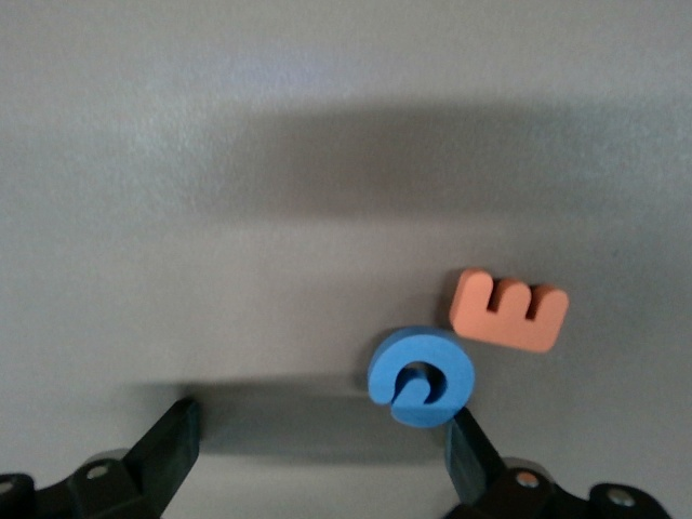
In the gripper's frame, what is the left/right and up/down move toward the round blue letter near (422, 376)? A rough figure will do. right 34 mm / up 28 mm
Find the depth of the round blue letter near (422, 376). A rough figure will do. ~136 mm
